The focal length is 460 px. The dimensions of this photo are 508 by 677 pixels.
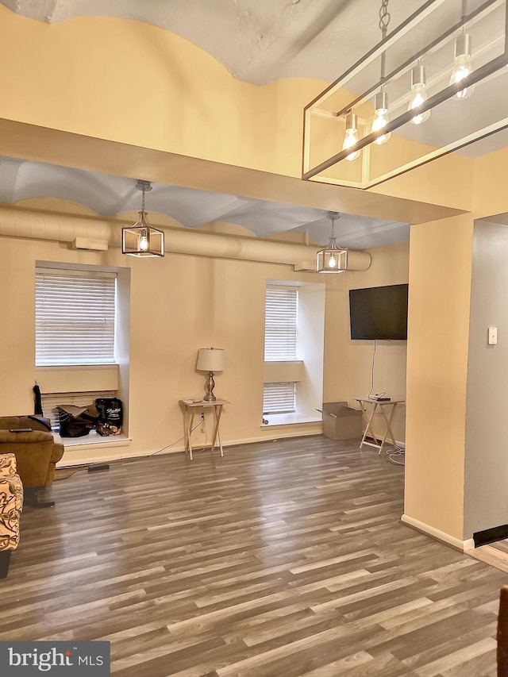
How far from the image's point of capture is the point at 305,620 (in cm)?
242

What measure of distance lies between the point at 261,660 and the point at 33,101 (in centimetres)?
263

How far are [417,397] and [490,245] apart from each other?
1220mm

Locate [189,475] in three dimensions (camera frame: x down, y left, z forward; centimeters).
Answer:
(143, 67, 482)

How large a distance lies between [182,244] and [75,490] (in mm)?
2821

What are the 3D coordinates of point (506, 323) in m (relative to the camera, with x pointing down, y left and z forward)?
(-0.11, -1.83, 3.37)

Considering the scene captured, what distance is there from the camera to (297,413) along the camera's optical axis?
735 centimetres

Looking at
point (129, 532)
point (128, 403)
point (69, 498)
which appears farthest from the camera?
point (128, 403)

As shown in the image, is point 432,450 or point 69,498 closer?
point 432,450

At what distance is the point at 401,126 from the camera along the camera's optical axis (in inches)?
54.6

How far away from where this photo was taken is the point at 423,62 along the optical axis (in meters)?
1.32

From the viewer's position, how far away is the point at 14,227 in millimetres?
4500

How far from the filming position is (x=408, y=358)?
3660mm

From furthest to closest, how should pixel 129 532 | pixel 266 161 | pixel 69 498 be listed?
pixel 69 498 → pixel 129 532 → pixel 266 161

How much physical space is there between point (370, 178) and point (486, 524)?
9.05 feet

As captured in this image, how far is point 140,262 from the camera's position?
5.42m

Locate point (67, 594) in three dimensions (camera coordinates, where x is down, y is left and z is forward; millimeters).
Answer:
(1456, 1065, 2635)

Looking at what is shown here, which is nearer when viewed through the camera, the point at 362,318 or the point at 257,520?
the point at 257,520

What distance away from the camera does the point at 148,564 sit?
2.98 m

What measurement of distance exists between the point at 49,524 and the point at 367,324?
439 centimetres

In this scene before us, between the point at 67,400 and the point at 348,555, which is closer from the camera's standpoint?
the point at 348,555

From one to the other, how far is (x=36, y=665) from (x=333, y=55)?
3.02 m

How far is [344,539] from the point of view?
3.39 metres
